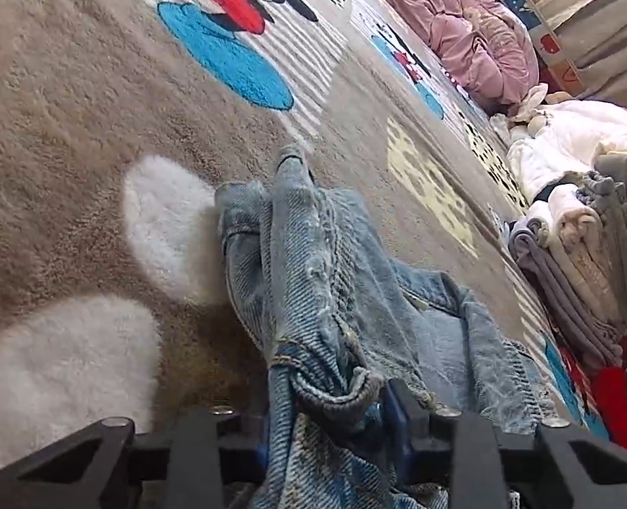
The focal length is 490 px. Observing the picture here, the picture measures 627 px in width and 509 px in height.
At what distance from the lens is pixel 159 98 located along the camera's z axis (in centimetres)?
21.9

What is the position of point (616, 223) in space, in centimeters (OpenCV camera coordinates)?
(40.7, -4.6, 57.1)

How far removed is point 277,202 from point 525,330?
0.381 meters

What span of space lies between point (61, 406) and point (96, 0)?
0.211 m

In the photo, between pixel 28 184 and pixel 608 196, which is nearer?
pixel 28 184

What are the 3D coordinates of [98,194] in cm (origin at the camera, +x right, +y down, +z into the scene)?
(-7.7, -2.2, 16.4)

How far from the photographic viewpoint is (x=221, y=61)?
0.938ft

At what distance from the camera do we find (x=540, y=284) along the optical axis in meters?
0.627

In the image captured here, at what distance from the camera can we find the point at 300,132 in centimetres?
31.4

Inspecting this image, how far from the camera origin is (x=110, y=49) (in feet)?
0.684

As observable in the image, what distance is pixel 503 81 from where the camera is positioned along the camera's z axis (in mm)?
1385

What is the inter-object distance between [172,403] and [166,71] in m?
0.171

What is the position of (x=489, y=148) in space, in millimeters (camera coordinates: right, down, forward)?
(399, -247, 1054)

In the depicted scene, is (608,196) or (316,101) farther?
(608,196)

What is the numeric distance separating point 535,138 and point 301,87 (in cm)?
117.0

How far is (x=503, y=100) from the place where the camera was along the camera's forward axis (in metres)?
1.416

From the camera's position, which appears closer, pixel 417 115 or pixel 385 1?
pixel 417 115

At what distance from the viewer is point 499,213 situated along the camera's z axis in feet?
2.331

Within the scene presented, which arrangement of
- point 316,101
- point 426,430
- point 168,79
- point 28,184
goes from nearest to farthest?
point 426,430 → point 28,184 → point 168,79 → point 316,101

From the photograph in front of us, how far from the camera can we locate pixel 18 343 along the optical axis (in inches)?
4.57

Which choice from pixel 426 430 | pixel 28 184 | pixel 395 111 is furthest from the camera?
pixel 395 111

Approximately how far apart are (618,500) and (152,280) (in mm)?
151

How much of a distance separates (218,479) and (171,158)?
0.160m
